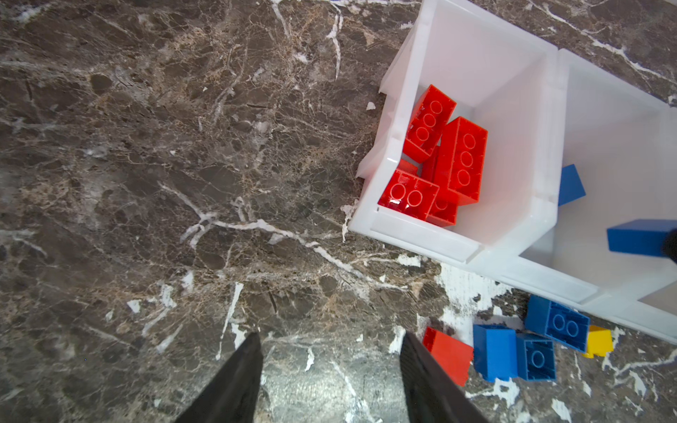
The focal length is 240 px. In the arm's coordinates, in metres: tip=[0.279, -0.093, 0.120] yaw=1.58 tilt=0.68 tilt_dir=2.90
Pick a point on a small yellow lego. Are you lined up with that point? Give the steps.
Small yellow lego: pixel (600, 342)
Where the gripper would land if lowered straight down: (301, 301)
Gap right in the image: about 0.294 m
Gap up in the image: about -0.046 m
Image right, in the arm's axes = (cos(yaw), sin(yaw)) = (cos(1.58), sin(1.58)) = (-0.009, 1.000)
Image up, in the arm's axes = (-sin(yaw), cos(yaw)) = (-1.000, -0.009)
Move = gap right * image right + gap up * image up = 0.294 * (-0.009, 1.000) + (-0.046) * (-1.000, -0.009) = (0.043, 0.294) m
Goal = tip + move = (0.279, -0.093) + (0.043, 0.294) = (0.322, 0.201) m
Length of the move = sqrt(0.043^2 + 0.294^2) = 0.297 m
Lined up (within 0.02 m)? 0.297 >= 0.02, so no
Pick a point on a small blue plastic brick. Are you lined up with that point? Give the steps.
Small blue plastic brick: pixel (553, 320)
Where the gripper would land if lowered straight down: (301, 301)
Gap right in the image: about 0.233 m
Gap up in the image: about -0.022 m
Image right, in the arm's axes = (cos(yaw), sin(yaw)) = (cos(1.58), sin(1.58)) = (-0.009, 1.000)
Image up, in the arm's axes = (-sin(yaw), cos(yaw)) = (-1.000, -0.009)
Move = gap right * image right + gap up * image up = 0.233 * (-0.009, 1.000) + (-0.022) * (-1.000, -0.009) = (0.020, 0.233) m
Goal = tip + move = (0.279, -0.093) + (0.020, 0.233) = (0.299, 0.140) m
Length of the move = sqrt(0.020^2 + 0.233^2) = 0.234 m
Lined up (within 0.02 m)? 0.234 >= 0.02, so no
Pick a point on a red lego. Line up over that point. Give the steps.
Red lego: pixel (452, 354)
Where the gripper would land if lowered straight down: (301, 301)
Gap right in the image: about 0.129 m
Gap up in the image: about -0.044 m
Image right, in the arm's axes = (cos(yaw), sin(yaw)) = (cos(1.58), sin(1.58)) = (-0.009, 1.000)
Image up, in the arm's axes = (-sin(yaw), cos(yaw)) = (-1.000, -0.009)
Move = gap right * image right + gap up * image up = 0.129 * (-0.009, 1.000) + (-0.044) * (-1.000, -0.009) = (0.043, 0.129) m
Goal = tip + move = (0.279, -0.093) + (0.043, 0.129) = (0.322, 0.036) m
Length of the move = sqrt(0.043^2 + 0.129^2) = 0.136 m
Lined up before moving (within 0.02 m)? 0.136 >= 0.02, so no
